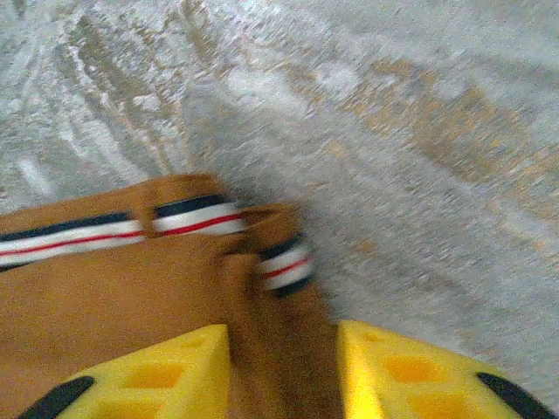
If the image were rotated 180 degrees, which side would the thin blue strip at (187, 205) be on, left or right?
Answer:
right
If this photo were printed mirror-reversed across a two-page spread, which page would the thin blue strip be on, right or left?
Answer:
right
